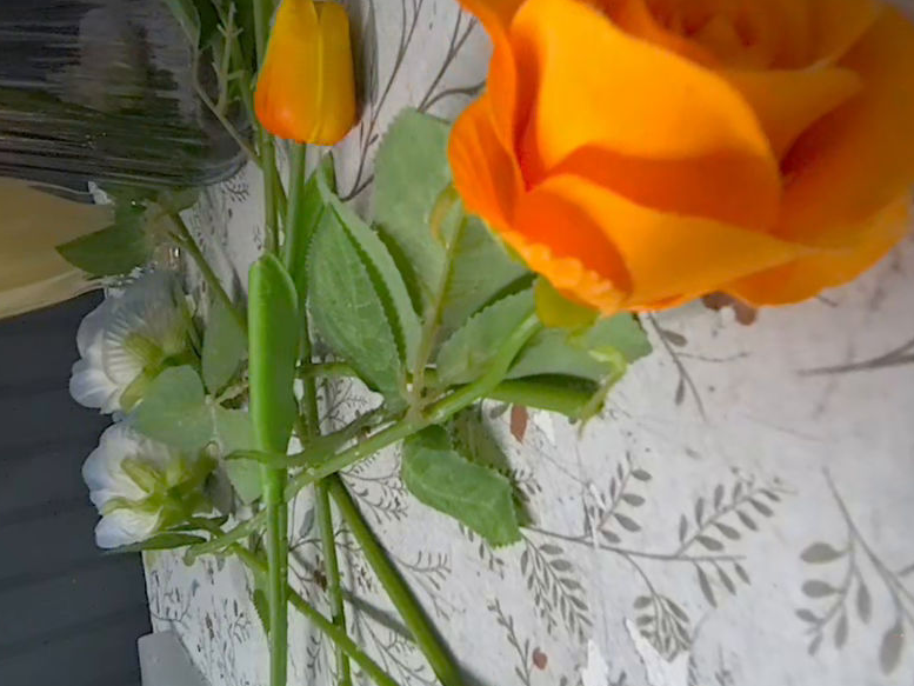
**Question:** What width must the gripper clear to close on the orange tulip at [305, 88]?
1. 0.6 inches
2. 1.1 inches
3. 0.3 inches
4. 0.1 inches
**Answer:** 2.

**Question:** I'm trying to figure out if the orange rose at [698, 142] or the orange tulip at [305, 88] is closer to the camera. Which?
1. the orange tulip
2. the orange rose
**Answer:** 2.

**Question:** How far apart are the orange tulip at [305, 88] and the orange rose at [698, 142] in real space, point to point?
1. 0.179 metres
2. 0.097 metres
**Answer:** 1.

